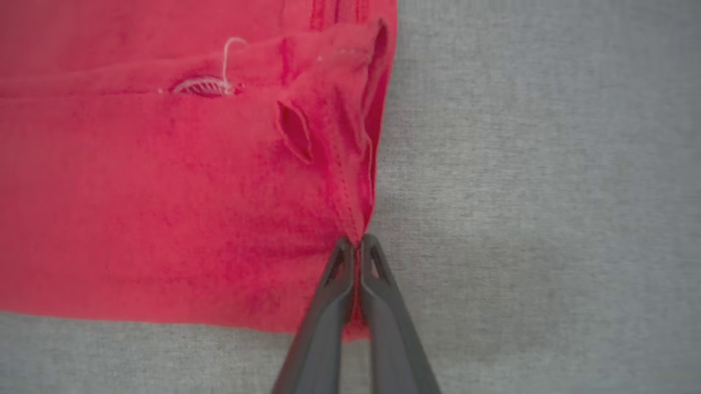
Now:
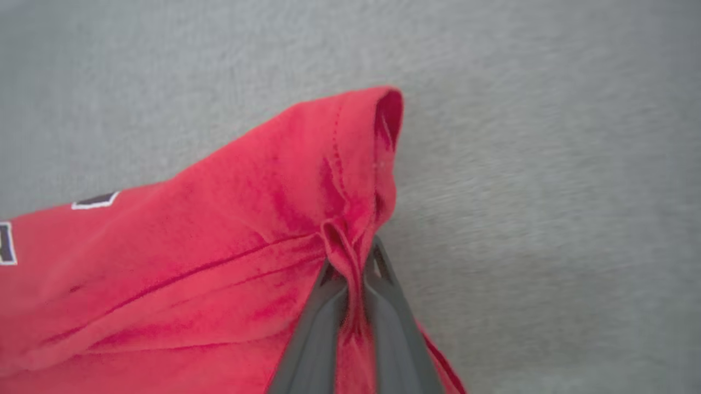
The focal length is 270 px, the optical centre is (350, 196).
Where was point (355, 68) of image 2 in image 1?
[520, 63]
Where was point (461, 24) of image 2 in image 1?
[642, 57]
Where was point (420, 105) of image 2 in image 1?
[588, 141]
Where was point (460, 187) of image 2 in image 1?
[608, 253]
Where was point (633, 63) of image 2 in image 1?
out of view
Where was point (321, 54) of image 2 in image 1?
[478, 27]
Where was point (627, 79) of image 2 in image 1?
out of view
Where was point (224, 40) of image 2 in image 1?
out of view
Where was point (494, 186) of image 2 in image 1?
[638, 261]
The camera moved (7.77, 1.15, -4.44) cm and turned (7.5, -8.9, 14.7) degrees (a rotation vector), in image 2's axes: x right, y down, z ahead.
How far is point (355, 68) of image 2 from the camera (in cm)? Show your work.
Match in image 1: (520, 63)
Lens distortion: small
Without the rotation = (520, 63) rotated by (-7.5, 8.9, -14.7) degrees = (532, 48)
Parallax in x = 532 - 355 = 177 px
Pixels from centre = 532 - 350 = 182 px
Depth = (focal length * move right - pixels from centre * move ahead) / parallax = (270 * 7.77 - 182 * (-4.44)) / 177 = (2097.9 - (-808.08)) / 177 = 2905.98 / 177 = 16.4 cm
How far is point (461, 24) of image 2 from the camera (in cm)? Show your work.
Match in image 1: (642, 57)
Lens distortion: too large to triangulate
Depth ~ 15.9 cm
